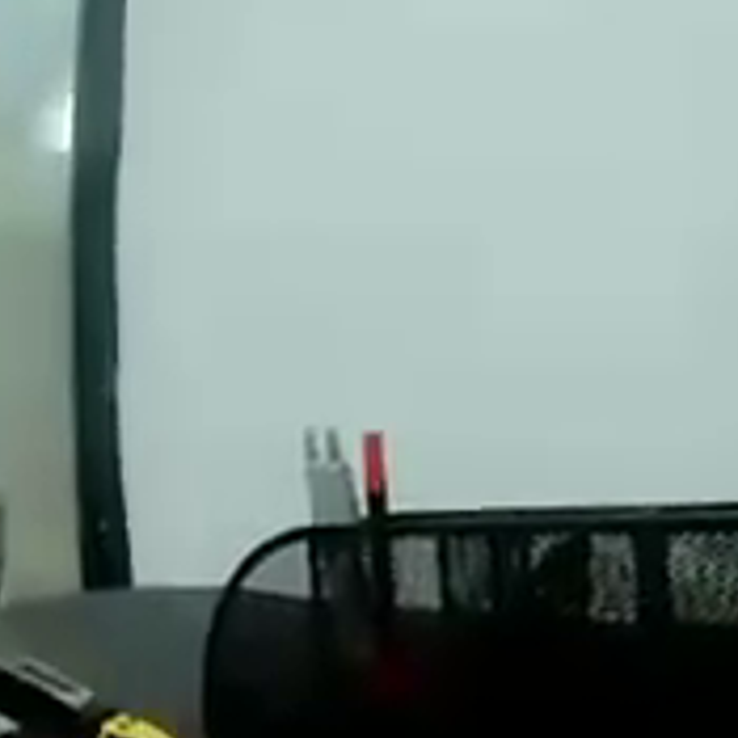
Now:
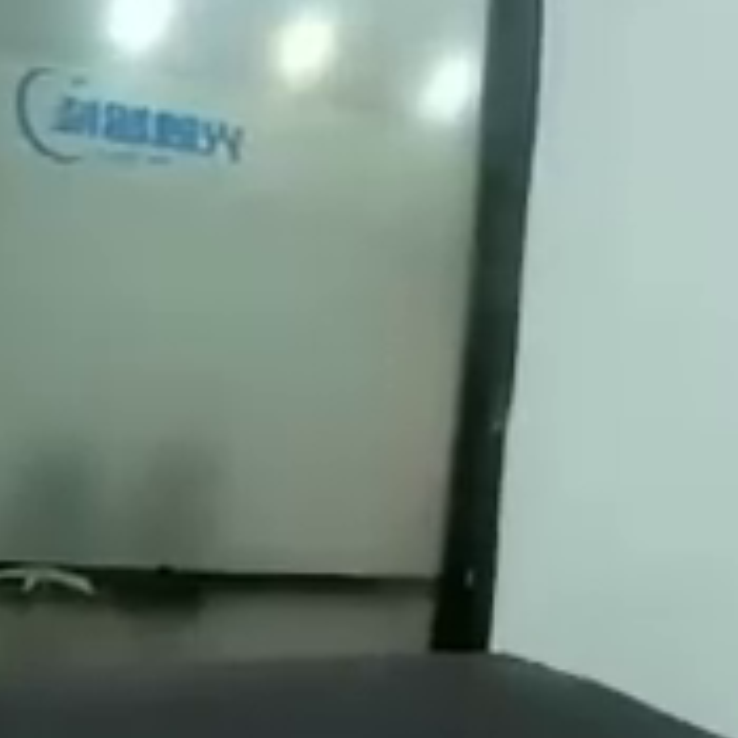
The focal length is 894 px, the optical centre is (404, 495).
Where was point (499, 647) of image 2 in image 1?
[138, 578]
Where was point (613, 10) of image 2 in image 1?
[183, 17]
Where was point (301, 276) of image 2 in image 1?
out of view
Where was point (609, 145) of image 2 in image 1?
[181, 131]
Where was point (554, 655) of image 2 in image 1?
[187, 579]
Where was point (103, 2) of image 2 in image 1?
out of view
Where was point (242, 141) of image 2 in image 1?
out of view
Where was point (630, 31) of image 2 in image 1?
[196, 32]
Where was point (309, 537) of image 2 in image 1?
out of view
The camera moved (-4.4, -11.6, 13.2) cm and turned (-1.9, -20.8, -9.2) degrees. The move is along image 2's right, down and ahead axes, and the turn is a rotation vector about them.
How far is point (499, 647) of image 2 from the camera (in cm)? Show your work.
In image 1: (138, 578)
Lens distortion: too large to triangulate
Estimated depth ≈ 100.5 cm
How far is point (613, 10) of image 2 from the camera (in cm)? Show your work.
In image 1: (183, 17)
Lens distortion: too large to triangulate
Estimated depth ≈ 85.7 cm
